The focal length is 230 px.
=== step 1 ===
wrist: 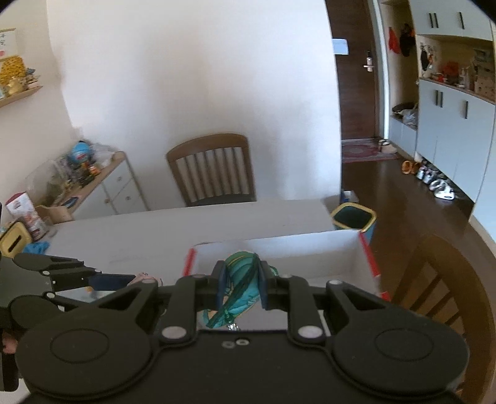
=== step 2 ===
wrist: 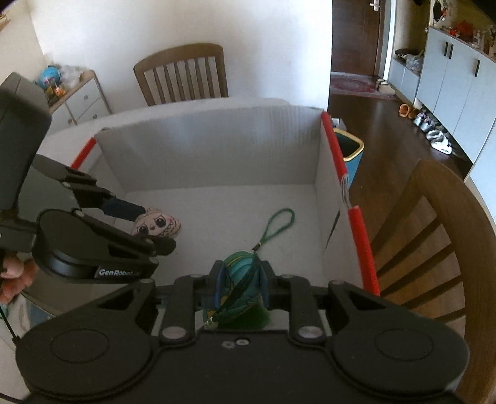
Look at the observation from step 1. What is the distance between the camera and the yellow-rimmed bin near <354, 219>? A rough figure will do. 1205 millimeters.
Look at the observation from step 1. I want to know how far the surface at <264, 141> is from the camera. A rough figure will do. 1219 millimeters.
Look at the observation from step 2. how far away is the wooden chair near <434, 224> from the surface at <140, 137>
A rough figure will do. 454 millimeters.
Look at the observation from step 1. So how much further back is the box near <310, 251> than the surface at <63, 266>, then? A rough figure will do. 192 millimeters.
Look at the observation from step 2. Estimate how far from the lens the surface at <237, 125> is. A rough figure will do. 227 millimeters.
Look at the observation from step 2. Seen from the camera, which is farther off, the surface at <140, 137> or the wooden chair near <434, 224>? The wooden chair near <434, 224>.
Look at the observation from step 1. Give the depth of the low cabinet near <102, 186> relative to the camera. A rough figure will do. 1046 millimeters.
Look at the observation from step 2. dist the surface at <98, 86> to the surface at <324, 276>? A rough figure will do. 1443 millimeters.
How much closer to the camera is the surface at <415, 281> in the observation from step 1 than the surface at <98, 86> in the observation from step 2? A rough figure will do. 562 millimeters.
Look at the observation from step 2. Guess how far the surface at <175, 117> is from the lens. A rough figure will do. 222 millimeters.
